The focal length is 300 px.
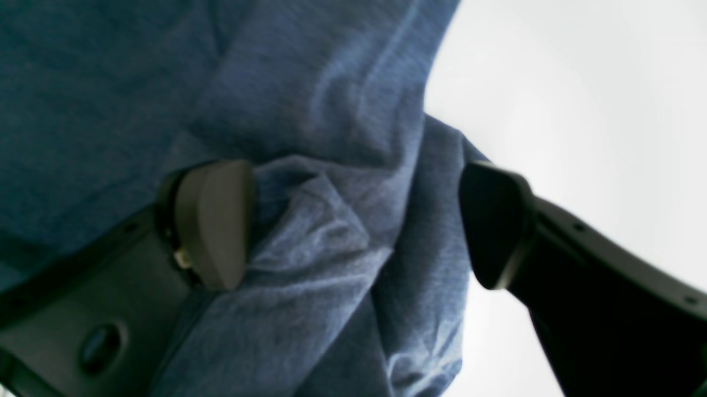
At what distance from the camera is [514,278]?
0.076 meters

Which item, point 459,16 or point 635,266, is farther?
point 459,16

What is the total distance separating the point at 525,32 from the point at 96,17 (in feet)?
0.813

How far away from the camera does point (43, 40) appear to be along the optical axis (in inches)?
5.17

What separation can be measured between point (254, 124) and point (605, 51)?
260 mm

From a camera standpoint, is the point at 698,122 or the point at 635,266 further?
the point at 698,122

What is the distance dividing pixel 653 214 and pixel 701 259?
0.218 feet

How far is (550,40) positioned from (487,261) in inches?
8.22

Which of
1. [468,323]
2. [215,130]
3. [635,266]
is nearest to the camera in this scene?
[635,266]

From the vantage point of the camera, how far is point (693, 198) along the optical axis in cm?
23.9

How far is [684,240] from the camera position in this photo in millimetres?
237

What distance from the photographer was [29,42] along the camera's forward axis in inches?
5.10

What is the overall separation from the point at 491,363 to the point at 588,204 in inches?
5.18

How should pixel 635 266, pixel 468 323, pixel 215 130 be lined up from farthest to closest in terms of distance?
pixel 468 323, pixel 215 130, pixel 635 266

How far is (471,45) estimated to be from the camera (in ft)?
0.649

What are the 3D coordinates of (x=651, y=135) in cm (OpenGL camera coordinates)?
(22.9, 4.9, -22.9)

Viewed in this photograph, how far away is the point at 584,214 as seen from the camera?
216 mm

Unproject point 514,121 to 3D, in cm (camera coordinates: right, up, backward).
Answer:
(10.9, 5.3, -20.4)

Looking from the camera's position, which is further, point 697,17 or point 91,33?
point 697,17

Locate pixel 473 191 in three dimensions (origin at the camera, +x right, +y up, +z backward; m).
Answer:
(0.035, 0.002, -0.089)

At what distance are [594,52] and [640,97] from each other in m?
0.053

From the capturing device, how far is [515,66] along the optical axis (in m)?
0.204

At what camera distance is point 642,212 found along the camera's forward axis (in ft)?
0.747
